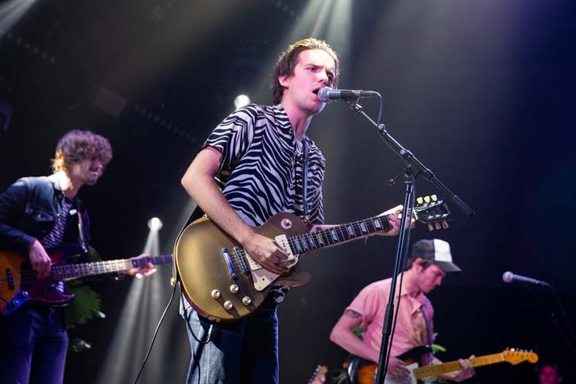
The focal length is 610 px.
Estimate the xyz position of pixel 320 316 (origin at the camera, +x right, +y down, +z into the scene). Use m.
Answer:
(0.47, 1.82, 8.85)

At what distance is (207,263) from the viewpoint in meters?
2.51

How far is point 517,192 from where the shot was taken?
818 cm

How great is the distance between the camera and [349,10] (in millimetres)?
7819

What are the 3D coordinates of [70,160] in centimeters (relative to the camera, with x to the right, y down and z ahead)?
(-168, -24, 465)

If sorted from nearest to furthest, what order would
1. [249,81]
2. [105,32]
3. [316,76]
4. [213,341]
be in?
1. [213,341]
2. [316,76]
3. [105,32]
4. [249,81]

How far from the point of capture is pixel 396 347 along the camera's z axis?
5.62 metres

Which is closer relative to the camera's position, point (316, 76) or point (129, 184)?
point (316, 76)

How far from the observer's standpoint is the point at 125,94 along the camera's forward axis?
7359 millimetres

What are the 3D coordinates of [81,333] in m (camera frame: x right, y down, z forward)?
(-2.49, 1.71, 7.26)

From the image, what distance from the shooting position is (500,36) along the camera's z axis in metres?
7.90

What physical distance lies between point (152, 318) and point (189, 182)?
553 cm

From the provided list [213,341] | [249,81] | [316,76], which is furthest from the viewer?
[249,81]

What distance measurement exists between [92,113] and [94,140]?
264 centimetres

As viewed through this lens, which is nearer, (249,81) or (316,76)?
(316,76)

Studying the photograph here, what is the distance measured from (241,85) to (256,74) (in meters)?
0.24

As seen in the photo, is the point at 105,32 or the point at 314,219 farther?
the point at 105,32

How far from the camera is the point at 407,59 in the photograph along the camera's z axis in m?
8.19

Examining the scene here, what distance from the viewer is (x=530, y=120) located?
321 inches

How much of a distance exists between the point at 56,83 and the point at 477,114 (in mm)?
5401

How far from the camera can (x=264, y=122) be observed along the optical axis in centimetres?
281

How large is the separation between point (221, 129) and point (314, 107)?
569mm

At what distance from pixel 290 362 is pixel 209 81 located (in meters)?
4.04
